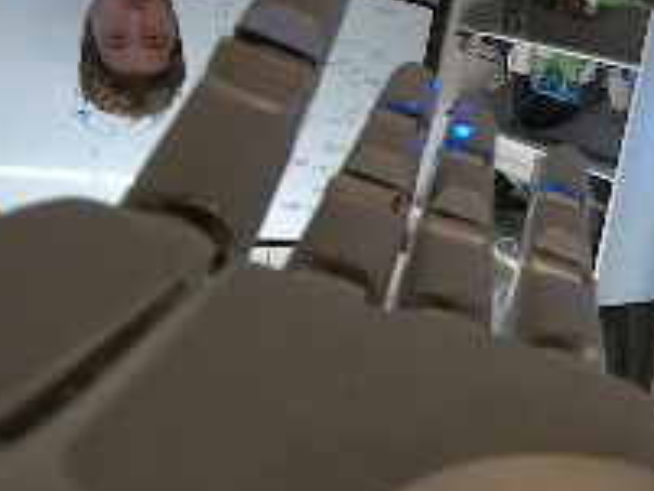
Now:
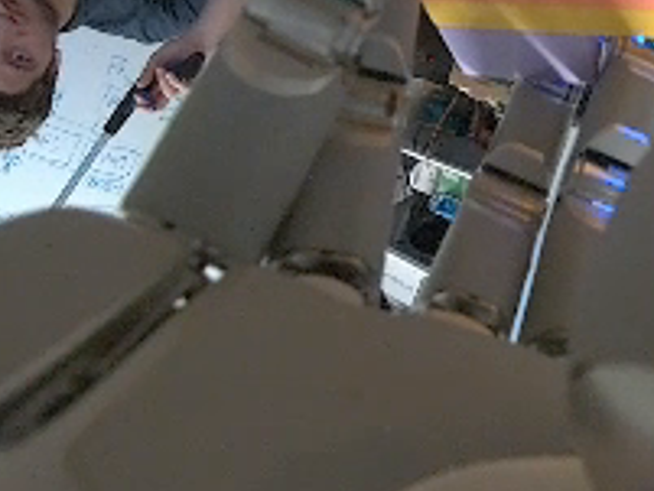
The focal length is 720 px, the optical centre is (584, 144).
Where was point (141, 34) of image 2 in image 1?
out of view
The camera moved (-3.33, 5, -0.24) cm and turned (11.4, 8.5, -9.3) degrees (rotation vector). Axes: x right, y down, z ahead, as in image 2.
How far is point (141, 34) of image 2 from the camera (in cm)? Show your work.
Match in image 1: out of view, so can't triangulate
Depth ≈ 147.3 cm
